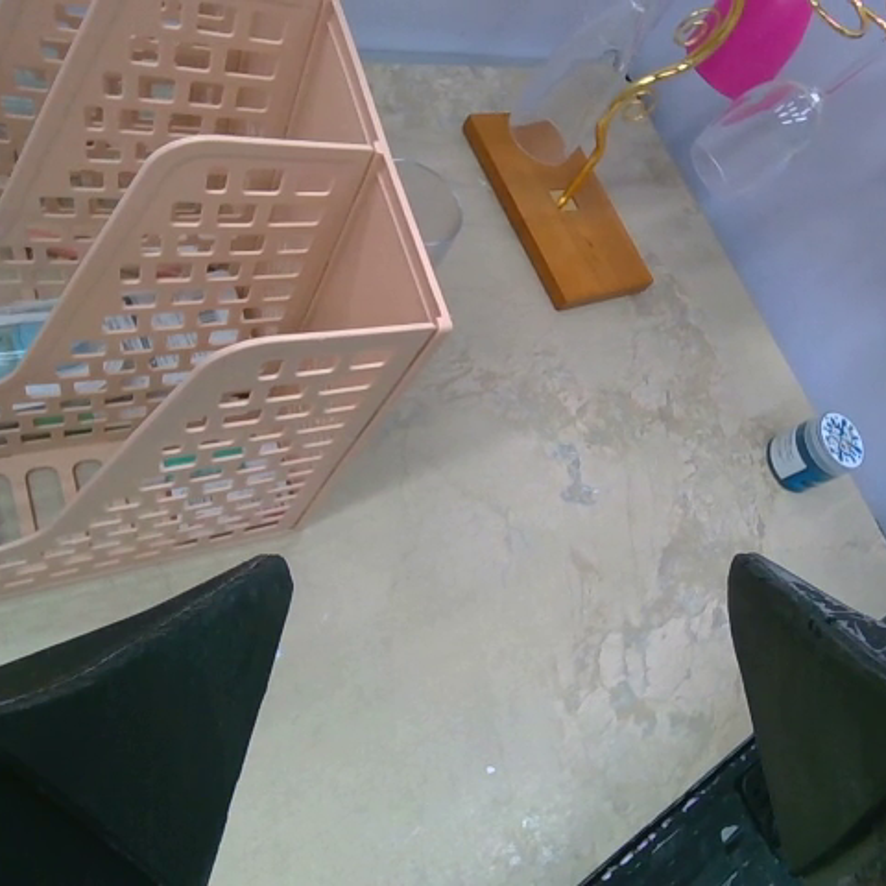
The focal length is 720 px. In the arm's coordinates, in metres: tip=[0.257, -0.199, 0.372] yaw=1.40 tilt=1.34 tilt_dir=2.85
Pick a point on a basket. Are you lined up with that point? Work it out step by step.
Basket: pixel (248, 309)
Spot straight below the gripper: (250, 732)
Error right in the image ≈ -0.056 m
Error up in the image ≈ 0.179 m
Image right, in the arm's axes = (cos(yaw), sin(yaw)) = (cos(1.40), sin(1.40)) = (0.170, 0.985)
Image up, in the arm's axes = (-sin(yaw), cos(yaw)) = (-0.985, 0.170)
Move = error right * image right + error up * image up = -0.056 * (0.170, 0.985) + 0.179 * (-0.985, 0.170) = (-0.186, -0.025) m
New position = tip + move = (0.257, -0.199) + (-0.186, -0.025) = (0.071, -0.224) m
Distance to move = sqrt((-0.186)^2 + (-0.025)^2) = 0.188 m
Lined up (within 0.02 m)? 0.188 >= 0.02, so no
